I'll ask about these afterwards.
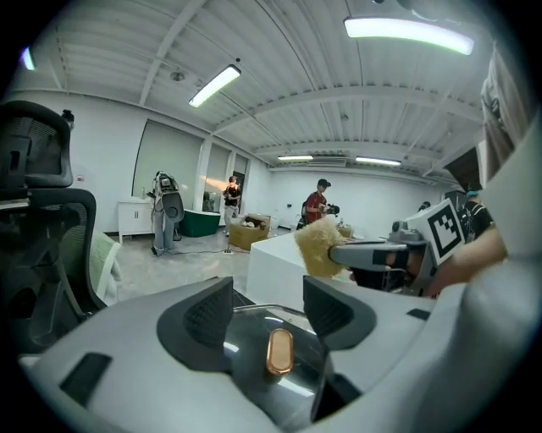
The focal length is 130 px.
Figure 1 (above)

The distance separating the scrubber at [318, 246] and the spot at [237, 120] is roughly 3.2 m.
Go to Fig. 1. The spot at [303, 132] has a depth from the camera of 2.8 m.
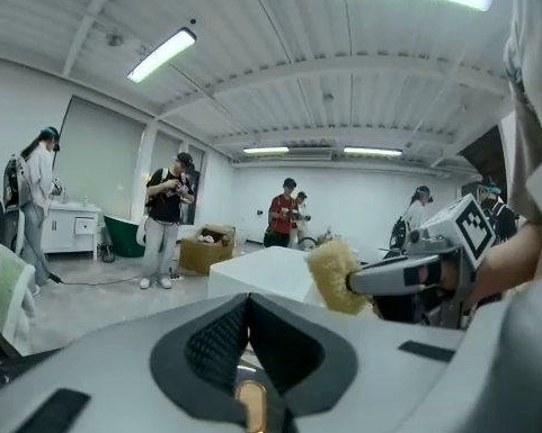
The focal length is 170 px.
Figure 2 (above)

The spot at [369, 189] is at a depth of 4.2 m.
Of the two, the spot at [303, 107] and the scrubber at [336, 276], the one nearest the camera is the scrubber at [336, 276].
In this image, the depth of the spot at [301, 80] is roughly 2.0 m.
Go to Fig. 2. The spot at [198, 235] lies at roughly 2.6 m from the camera.
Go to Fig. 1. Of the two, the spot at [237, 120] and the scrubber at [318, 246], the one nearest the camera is the scrubber at [318, 246].
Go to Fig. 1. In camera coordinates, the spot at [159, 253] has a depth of 1.6 m.
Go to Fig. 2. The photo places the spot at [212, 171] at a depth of 4.5 m.
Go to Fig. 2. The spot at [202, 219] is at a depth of 4.4 m.
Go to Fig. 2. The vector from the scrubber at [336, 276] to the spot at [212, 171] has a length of 4.9 m.
